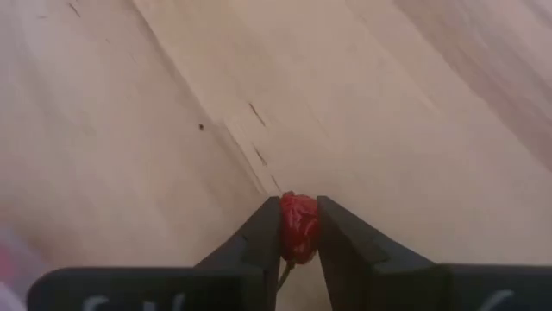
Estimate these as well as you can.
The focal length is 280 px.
farthest of the surface at (97, 263) and the surface at (324, 225): The surface at (97, 263)
farthest of the surface at (155, 139) and the surface at (118, 283): The surface at (155, 139)
farthest of the surface at (270, 268) and the surface at (102, 210): The surface at (102, 210)
Euclidean distance the surface at (270, 268) to the surface at (155, 139): 104 mm
range to the surface at (138, 206): 139 mm
real distance the surface at (324, 225) to the surface at (118, 283): 68 mm
